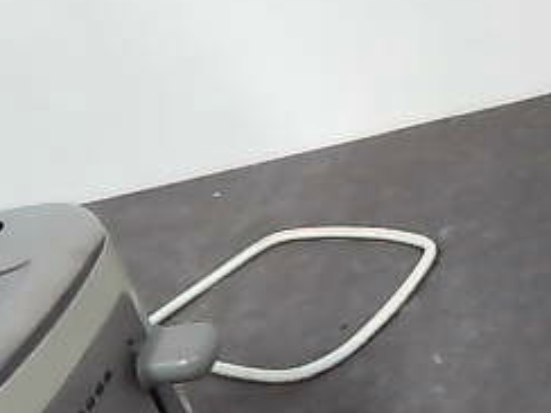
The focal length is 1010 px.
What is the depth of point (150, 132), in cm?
86.5
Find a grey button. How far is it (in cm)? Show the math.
Pixel: (172, 350)
Opposite edges: (137, 358), (215, 349)
Size in pixels = √((215 − 137)² + (358 − 349)²) = 79 px
True size ≈ 2.9 cm
Depth = focal length × true size / size in pixels = 1010 × 2.9 / 79 = 37.1 cm
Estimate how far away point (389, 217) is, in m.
0.697
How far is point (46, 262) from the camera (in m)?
0.355
